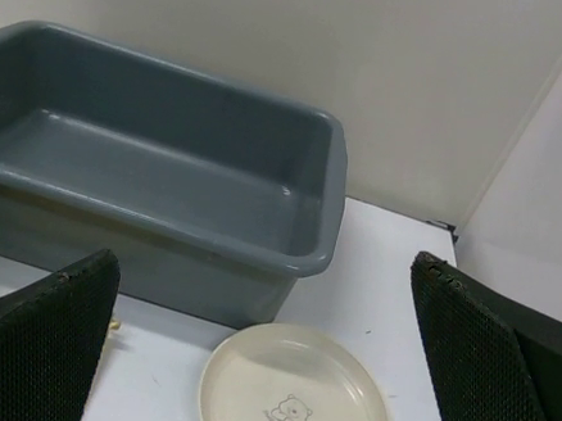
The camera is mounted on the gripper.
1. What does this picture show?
A grey plastic tub and a cream plate sit on a white surface against a pale wall, with dark gripper fingers at the lower left and right edges.
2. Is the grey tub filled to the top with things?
No, it looks empty.
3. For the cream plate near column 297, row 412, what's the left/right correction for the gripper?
right by 1.9 centimeters
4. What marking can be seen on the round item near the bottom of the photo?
It has a simple line drawing of a bear-like animal on it.
